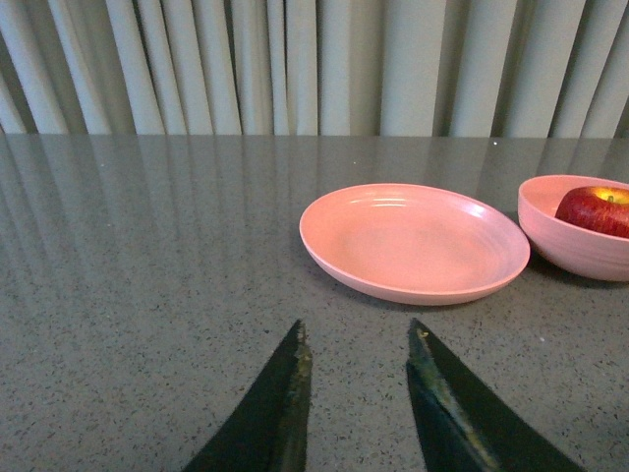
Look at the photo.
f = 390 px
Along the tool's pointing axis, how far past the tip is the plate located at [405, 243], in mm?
The forward offset of the plate located at [405, 243] from the gripper's fingertips along the gripper's pointing direction is 241 millimeters.

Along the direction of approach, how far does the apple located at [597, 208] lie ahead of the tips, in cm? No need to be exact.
The apple located at [597, 208] lies ahead of the gripper tips, along the gripper axis, by 20 centimeters.

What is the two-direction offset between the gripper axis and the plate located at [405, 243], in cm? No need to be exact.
To center the plate located at [405, 243] on the tool axis, the gripper moves 8 centimeters right and 12 centimeters down.

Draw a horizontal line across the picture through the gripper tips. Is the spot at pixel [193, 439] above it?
No.

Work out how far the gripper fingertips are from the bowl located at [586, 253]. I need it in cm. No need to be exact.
The bowl located at [586, 253] is located 27 centimeters from the end effector's fingertips.

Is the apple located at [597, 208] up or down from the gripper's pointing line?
To aim directly at the apple located at [597, 208], the end effector must shift, in its own frame, down.

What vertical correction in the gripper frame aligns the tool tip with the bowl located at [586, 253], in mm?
The up/down offset of the bowl located at [586, 253] from the tool axis, in the gripper frame, is 83 millimeters down.

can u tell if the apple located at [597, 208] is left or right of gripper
Horizontally, the apple located at [597, 208] is offset from the gripper to the right.

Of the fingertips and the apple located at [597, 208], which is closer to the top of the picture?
The apple located at [597, 208] is closer to the top edge than the fingertips.

